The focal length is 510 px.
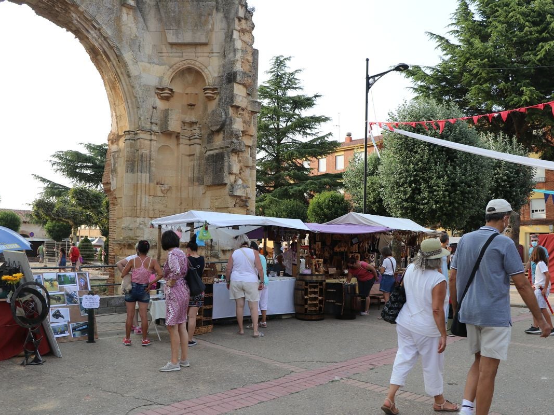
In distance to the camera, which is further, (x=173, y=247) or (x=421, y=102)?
(x=421, y=102)

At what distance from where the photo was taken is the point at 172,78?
13834mm

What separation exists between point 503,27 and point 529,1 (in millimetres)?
2695

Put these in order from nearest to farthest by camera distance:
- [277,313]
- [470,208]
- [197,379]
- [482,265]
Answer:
1. [482,265]
2. [197,379]
3. [277,313]
4. [470,208]

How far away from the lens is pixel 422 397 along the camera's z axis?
17.6ft

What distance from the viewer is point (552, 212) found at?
36819mm

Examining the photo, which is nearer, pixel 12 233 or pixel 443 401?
pixel 443 401

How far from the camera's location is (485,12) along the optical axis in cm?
3029

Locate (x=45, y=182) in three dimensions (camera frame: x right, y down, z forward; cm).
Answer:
(-1842, -196, 4066)

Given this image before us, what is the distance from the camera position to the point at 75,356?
7128 mm

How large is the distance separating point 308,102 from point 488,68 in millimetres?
12968

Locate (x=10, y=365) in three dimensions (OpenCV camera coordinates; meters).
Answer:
(-3.42, 2.03, 6.57)

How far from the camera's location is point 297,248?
40.6ft

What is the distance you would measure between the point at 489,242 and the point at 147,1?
12279mm

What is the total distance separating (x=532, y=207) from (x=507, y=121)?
11954 mm

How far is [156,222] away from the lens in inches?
403

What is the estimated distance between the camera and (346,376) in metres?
6.27

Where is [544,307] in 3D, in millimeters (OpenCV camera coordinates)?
(5297, 1976, 9903)

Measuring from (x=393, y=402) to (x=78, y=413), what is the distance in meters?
2.98

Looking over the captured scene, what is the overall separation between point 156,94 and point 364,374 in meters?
9.87

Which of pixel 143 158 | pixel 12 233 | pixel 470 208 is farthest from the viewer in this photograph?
pixel 470 208

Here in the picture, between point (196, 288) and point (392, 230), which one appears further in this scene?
point (392, 230)

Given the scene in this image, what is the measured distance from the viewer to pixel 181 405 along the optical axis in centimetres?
503
